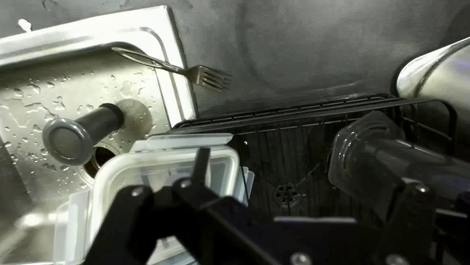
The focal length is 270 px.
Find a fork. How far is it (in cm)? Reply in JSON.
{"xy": [158, 66], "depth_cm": 37.0}
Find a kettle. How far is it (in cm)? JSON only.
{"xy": [437, 73], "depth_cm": 31.1}
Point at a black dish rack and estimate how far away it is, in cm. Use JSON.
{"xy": [279, 115], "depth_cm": 31.7}
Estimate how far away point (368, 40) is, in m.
0.334
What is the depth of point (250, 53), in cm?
35.5
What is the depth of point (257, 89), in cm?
37.0
